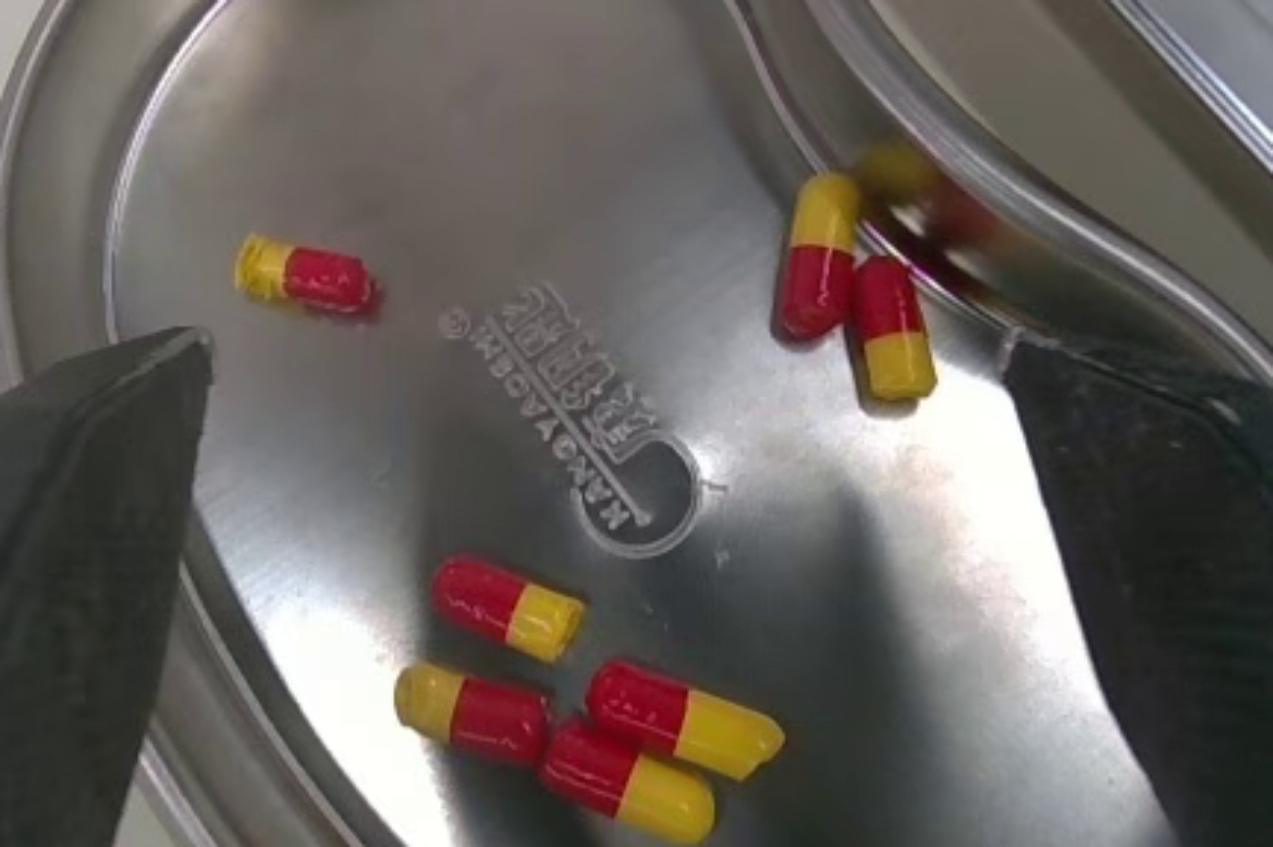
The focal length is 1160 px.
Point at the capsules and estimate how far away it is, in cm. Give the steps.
Pixel: (510, 604)
Opposite edges: (436, 578), (574, 637)
Span in pixels = sqrt((574 - 436)^2 + (637 - 578)^2) = 150 px
Physical span: about 1.8 cm
Depth = focal length * physical span / span in pixels = 1160 * 1.8 / 150 = 13.9 cm
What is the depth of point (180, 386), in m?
0.10
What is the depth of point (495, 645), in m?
0.14
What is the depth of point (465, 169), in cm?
16.5
